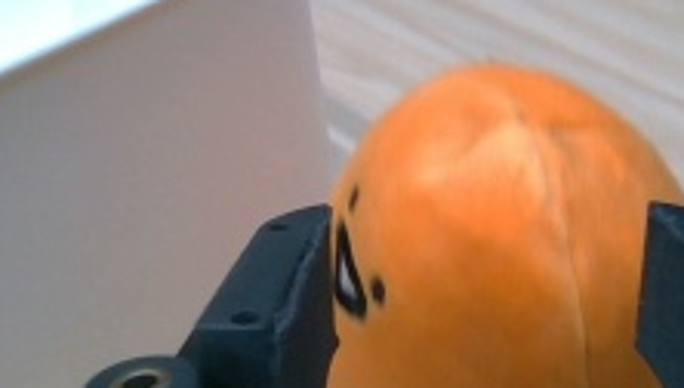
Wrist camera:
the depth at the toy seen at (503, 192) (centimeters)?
Around 11.8cm.

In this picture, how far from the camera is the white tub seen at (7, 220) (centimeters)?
About 18.2cm from the camera.

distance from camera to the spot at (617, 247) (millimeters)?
Roughly 109mm from the viewpoint.

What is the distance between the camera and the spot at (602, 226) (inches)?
Its depth is about 4.3in.

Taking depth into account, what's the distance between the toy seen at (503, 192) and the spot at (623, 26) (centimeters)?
Just about 35.1cm.

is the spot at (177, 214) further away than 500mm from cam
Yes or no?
No.

